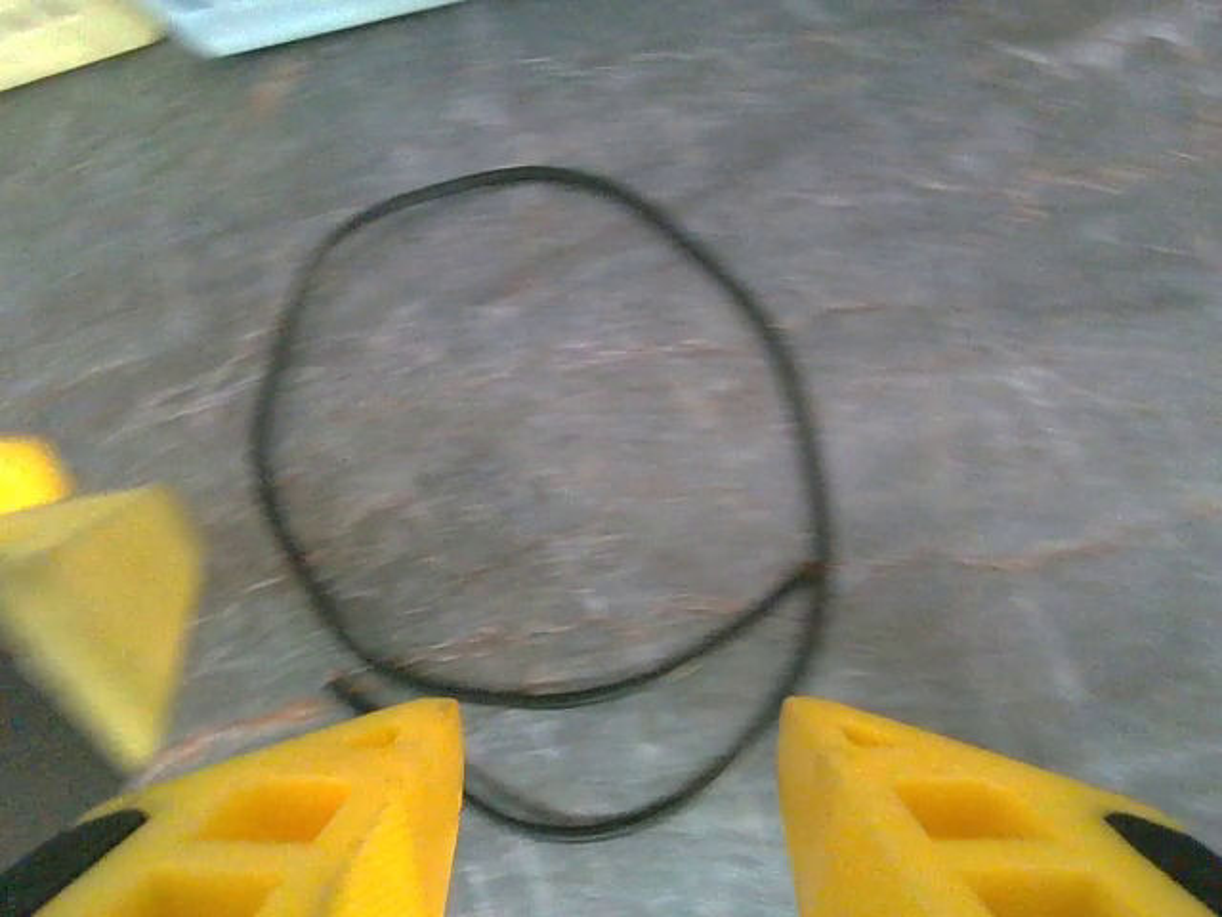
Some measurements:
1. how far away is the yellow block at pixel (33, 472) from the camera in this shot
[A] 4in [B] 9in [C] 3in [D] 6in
D
